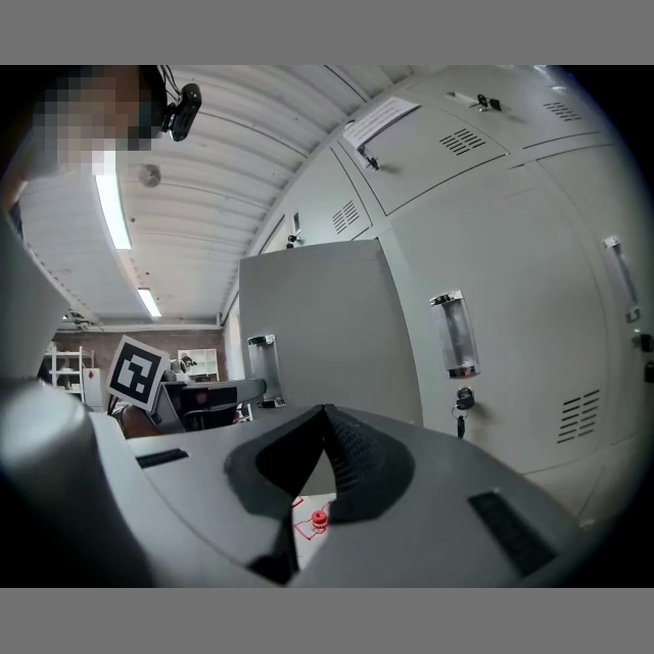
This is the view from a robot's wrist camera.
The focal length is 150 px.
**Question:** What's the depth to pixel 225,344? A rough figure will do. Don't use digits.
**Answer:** one hundred thirty-seven inches

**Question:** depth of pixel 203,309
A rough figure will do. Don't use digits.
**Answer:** one hundred twenty-two inches

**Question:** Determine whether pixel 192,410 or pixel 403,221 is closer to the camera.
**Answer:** pixel 192,410

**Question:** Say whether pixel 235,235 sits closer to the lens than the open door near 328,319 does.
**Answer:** no

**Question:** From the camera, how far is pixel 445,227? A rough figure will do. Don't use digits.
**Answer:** seven inches

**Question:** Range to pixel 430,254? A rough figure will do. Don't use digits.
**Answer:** seven inches

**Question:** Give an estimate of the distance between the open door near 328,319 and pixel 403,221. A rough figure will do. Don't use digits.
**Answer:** eight inches

